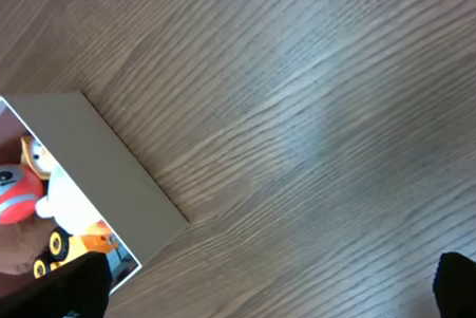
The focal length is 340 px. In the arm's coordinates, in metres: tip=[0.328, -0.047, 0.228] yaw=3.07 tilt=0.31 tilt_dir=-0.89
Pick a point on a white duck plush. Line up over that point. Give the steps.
White duck plush: pixel (64, 205)
Spot straight below the gripper: (322, 133)
Gap right in the picture: about -0.238 m
Gap up in the picture: about -0.068 m
Picture right, in the arm's axes = (cos(yaw), sin(yaw)) = (cos(3.07), sin(3.07)) = (-0.997, 0.072)
Picture up, in the arm's axes = (-sin(yaw), cos(yaw)) = (-0.072, -0.997)
Move = gap right * picture right + gap up * picture up = -0.238 * (-0.997, 0.072) + (-0.068) * (-0.072, -0.997) = (0.242, 0.051) m
Target = tip + move = (0.328, -0.047) + (0.242, 0.051) = (0.570, 0.004) m
Distance to move = sqrt(0.242^2 + 0.051^2) = 0.247 m
Already lined up (within 0.02 m)? 0.247 >= 0.02, so no
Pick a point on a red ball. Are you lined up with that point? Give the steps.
Red ball: pixel (6, 191)
Spot straight below the gripper: (322, 133)
Gap right in the picture: about -0.290 m
Gap up in the picture: about -0.055 m
Picture right, in the arm's axes = (cos(yaw), sin(yaw)) = (cos(3.07), sin(3.07)) = (-0.997, 0.072)
Picture up, in the arm's axes = (-sin(yaw), cos(yaw)) = (-0.072, -0.997)
Move = gap right * picture right + gap up * picture up = -0.290 * (-0.997, 0.072) + (-0.055) * (-0.072, -0.997) = (0.293, 0.034) m
Target = tip + move = (0.328, -0.047) + (0.293, 0.034) = (0.621, -0.013) m
Distance to move = sqrt(0.293^2 + 0.034^2) = 0.295 m
Lined up (within 0.02 m)? 0.295 >= 0.02, so no
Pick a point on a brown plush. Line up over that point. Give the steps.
Brown plush: pixel (3, 247)
Spot straight below the gripper: (322, 133)
Gap right in the picture: about -0.315 m
Gap up in the picture: about -0.120 m
Picture right, in the arm's axes = (cos(yaw), sin(yaw)) = (cos(3.07), sin(3.07)) = (-0.997, 0.072)
Picture up, in the arm's axes = (-sin(yaw), cos(yaw)) = (-0.072, -0.997)
Move = gap right * picture right + gap up * picture up = -0.315 * (-0.997, 0.072) + (-0.120) * (-0.072, -0.997) = (0.323, 0.097) m
Target = tip + move = (0.328, -0.047) + (0.323, 0.097) = (0.651, 0.050) m
Distance to move = sqrt(0.323^2 + 0.097^2) = 0.337 m
Already lined up (within 0.02 m)? 0.337 >= 0.02, so no
